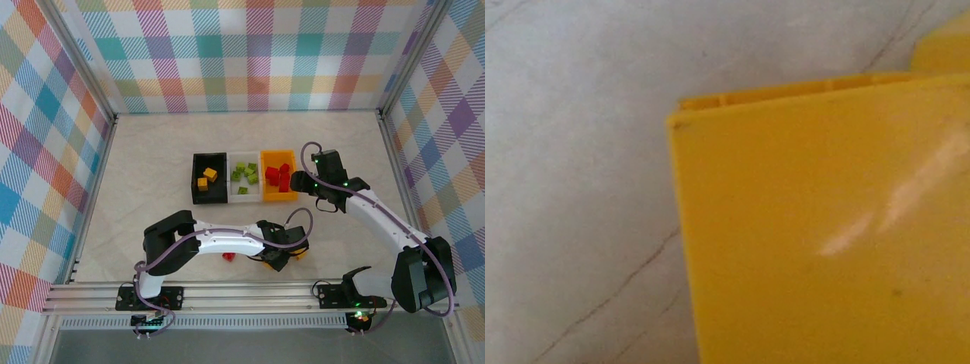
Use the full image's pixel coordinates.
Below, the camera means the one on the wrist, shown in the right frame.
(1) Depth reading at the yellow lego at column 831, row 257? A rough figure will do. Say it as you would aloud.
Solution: sixty-one millimetres
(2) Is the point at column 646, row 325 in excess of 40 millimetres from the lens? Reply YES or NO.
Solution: YES
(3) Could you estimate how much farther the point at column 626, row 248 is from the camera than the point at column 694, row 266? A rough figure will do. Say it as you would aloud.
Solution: twenty-nine millimetres
